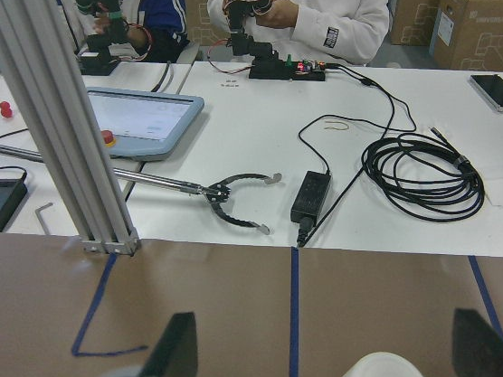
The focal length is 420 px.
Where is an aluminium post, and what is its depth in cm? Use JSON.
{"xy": [64, 132], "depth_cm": 42.7}
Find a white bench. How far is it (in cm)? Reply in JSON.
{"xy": [381, 132], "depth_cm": 91.0}
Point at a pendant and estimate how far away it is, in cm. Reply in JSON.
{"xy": [136, 119], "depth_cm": 88.1}
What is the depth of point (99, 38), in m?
1.070
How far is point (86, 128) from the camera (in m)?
0.430
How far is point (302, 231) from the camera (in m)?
0.674
